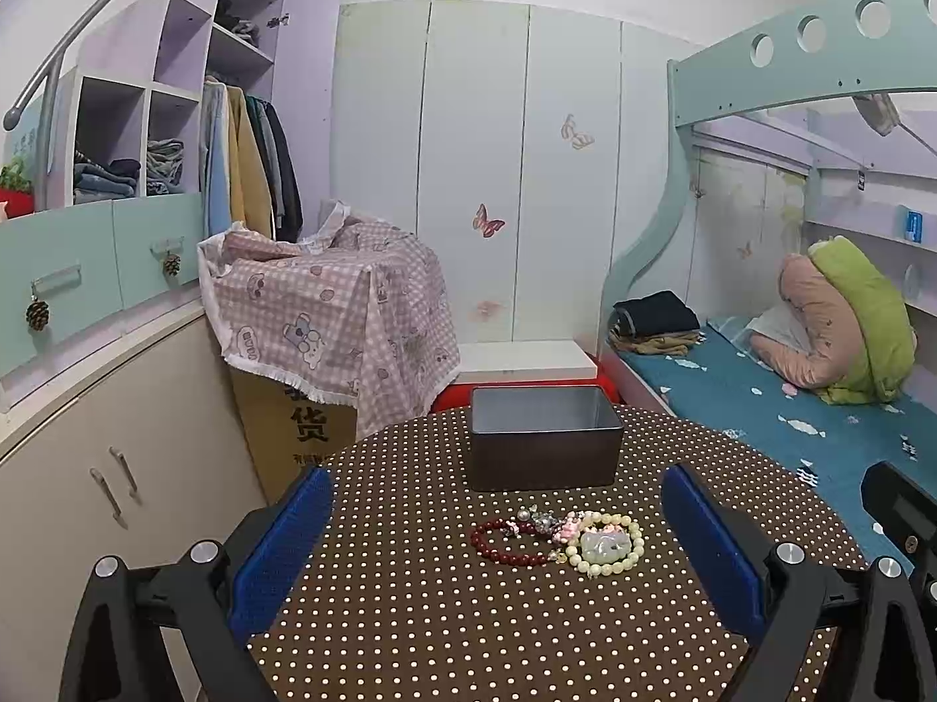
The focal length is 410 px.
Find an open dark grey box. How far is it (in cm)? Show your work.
Location: (543, 439)
Opposite edges: (470, 439), (623, 437)
Size in pixels = √((623 - 470)² + (439 - 437)²) = 153 px
Physical size ≈ 14.1 cm
Distance = focal length · physical size / size in pixels = 410 · 14.1 / 153 = 37.8 cm
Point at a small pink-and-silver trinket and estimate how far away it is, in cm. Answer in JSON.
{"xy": [568, 530], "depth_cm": 31.2}
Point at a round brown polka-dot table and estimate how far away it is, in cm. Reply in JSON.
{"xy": [499, 651], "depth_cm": 21.8}
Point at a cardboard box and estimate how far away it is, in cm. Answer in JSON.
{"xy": [267, 425], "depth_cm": 96.6}
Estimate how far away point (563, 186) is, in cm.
154.1
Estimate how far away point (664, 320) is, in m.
1.50
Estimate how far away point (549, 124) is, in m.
1.44
